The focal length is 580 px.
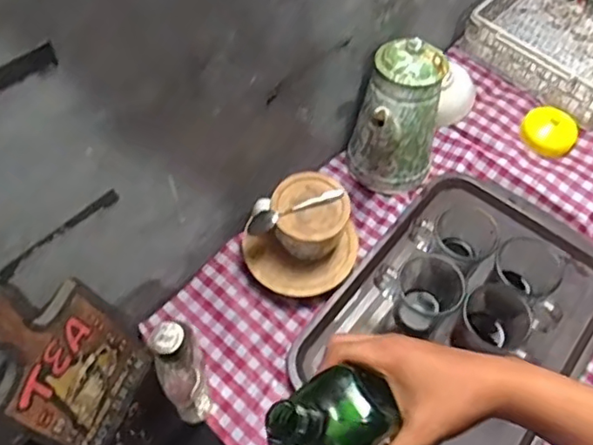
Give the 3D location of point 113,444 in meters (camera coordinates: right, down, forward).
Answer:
(-0.215, 0.262, 0.699)

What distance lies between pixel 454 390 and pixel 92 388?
41.5 cm

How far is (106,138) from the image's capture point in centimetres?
50.9

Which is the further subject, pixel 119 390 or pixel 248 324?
pixel 248 324

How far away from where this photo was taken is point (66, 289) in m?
0.594

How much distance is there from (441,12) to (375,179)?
0.946ft

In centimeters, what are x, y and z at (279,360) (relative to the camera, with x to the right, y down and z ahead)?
(-2.2, 17.6, 75.2)

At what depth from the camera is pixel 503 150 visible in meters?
0.889

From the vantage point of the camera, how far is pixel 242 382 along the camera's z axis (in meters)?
0.738

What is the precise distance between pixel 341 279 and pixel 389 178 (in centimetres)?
17.7

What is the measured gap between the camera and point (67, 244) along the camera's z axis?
0.569 meters

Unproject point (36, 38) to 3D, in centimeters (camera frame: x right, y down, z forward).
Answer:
(-17.6, -12.4, 39.6)

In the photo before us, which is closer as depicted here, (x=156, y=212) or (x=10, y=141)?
(x=10, y=141)

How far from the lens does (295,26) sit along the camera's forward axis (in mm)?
610

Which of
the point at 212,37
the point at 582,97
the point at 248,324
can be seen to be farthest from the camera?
the point at 582,97

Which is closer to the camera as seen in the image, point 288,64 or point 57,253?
point 57,253

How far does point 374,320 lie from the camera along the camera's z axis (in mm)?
805

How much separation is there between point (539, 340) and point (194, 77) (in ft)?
1.813

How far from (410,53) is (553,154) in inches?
12.06

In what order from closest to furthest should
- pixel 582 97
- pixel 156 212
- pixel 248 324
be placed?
1. pixel 156 212
2. pixel 248 324
3. pixel 582 97

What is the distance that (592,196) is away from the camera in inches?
33.12

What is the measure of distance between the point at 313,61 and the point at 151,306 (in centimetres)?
37.2

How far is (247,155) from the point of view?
2.356ft
